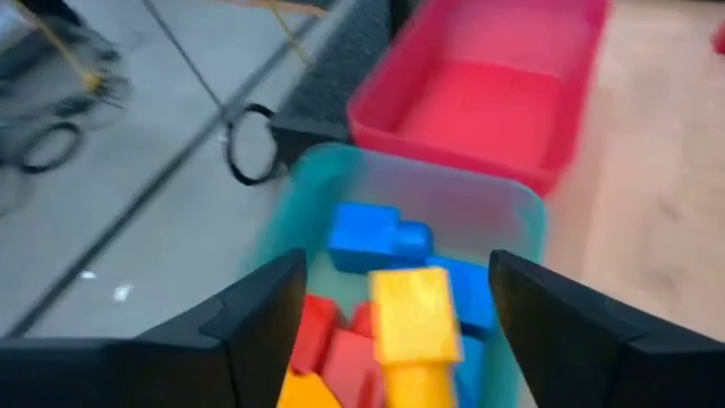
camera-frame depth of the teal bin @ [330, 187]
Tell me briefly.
The depth is 0.22 m.

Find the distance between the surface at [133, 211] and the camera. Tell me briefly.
It's 1.36 m away.

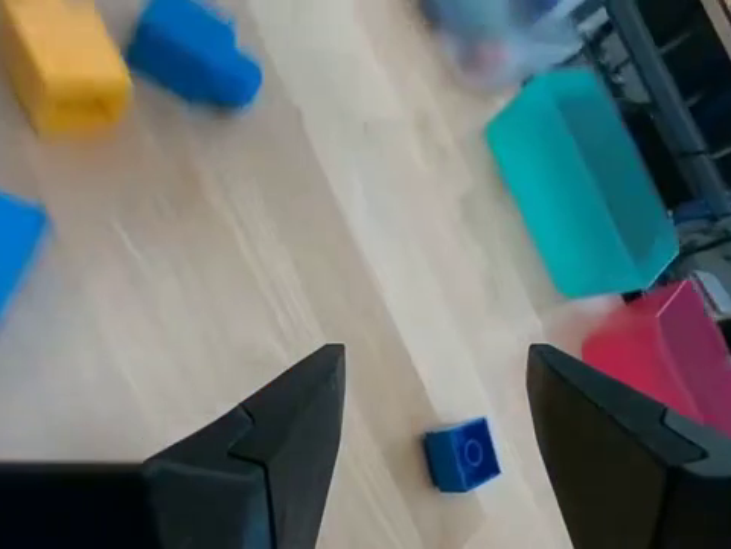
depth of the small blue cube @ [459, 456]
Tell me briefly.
The depth is 0.25 m.

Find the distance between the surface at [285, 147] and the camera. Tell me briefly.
It's 0.28 m away.

